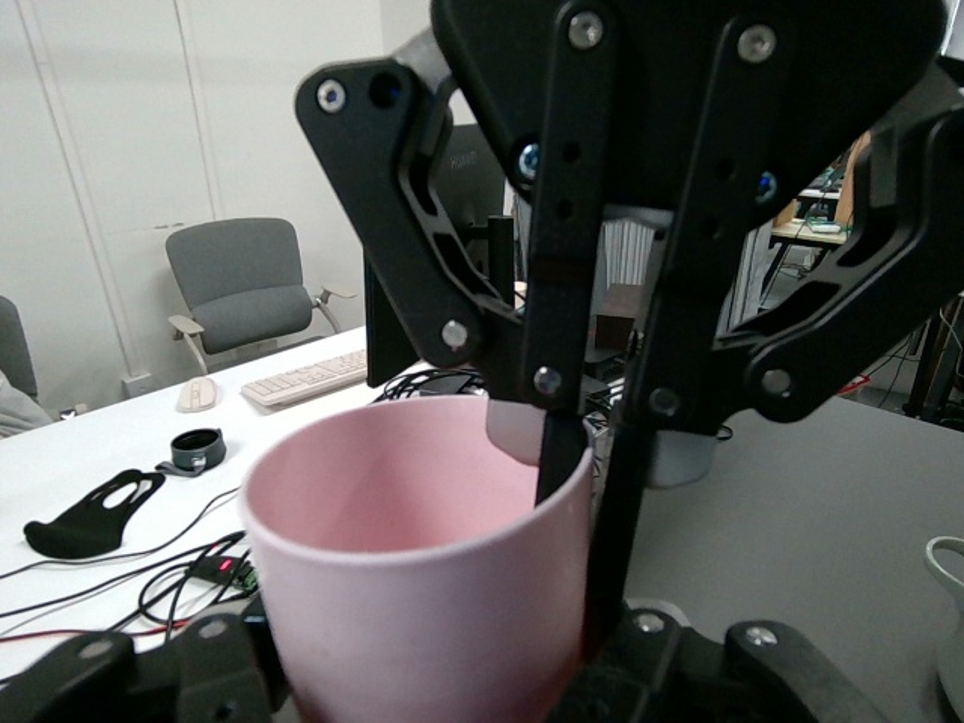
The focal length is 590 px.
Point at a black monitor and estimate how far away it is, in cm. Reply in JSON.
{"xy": [470, 179], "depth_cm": 92.4}
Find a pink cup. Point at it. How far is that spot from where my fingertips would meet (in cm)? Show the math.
Where the fingertips would meet: at (450, 588), depth ~ 16.4 cm
Pink cup: at (424, 594), depth ~ 8.8 cm
Ahead = object depth - fingertip depth = 8.8 - 16.4 = -7.6 cm
Right of the fingertips ~ 0.1 cm
Down from the fingertips ~ -2.8 cm
Straight-line distance = sqrt(ahead**2 + right**2 + down**2) = sqrt((-7.6)**2 + 0.1**2 + (-2.8)**2) = 8.1 cm
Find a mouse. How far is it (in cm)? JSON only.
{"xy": [199, 392], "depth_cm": 106.7}
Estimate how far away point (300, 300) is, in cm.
215.8
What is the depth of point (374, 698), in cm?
9.7
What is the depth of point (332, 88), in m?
0.101
